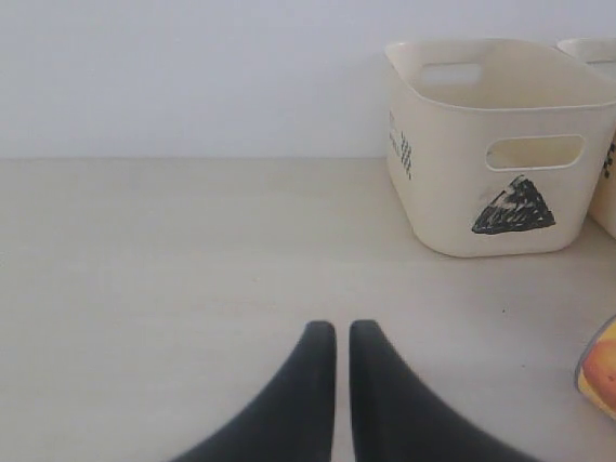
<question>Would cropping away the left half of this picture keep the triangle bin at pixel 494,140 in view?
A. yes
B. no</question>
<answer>A</answer>
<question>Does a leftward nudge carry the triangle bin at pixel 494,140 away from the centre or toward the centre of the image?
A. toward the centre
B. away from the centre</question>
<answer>A</answer>
